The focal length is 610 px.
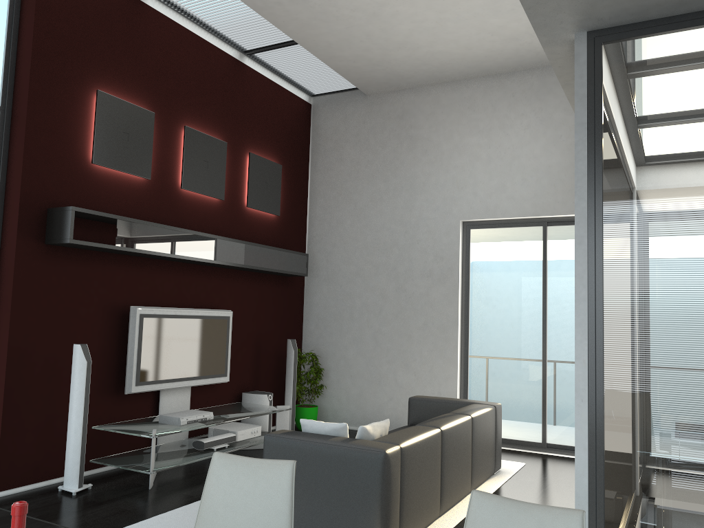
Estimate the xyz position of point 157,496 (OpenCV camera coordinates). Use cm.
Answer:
(-153, 183, 480)

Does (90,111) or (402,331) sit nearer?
(90,111)

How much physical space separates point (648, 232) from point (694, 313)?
0.35 meters

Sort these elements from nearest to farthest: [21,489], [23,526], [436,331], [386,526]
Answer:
1. [23,526]
2. [386,526]
3. [21,489]
4. [436,331]

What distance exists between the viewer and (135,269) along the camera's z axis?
232 inches

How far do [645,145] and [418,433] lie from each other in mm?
2525

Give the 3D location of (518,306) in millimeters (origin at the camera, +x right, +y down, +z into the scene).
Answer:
(1970, 510, 7235)

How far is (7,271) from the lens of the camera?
15.9 ft

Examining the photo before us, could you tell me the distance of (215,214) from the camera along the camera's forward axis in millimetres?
6931

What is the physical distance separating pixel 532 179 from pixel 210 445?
4.63 metres

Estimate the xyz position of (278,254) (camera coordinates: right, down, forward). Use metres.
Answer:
(-0.90, -0.11, 7.49)

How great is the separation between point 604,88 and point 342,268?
19.4 feet

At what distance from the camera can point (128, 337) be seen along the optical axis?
18.5ft

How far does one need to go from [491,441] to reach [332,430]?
7.11 ft

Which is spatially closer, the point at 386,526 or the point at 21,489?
the point at 386,526

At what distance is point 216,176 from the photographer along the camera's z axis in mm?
6868

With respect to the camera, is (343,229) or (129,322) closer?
(129,322)

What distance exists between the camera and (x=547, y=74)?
23.7 feet

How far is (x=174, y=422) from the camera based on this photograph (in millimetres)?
5536

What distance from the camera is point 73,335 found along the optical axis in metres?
5.28

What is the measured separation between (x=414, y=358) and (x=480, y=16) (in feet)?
13.2

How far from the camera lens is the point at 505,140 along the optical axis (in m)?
7.39

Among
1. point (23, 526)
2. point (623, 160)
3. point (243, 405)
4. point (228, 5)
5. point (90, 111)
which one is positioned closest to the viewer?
point (23, 526)
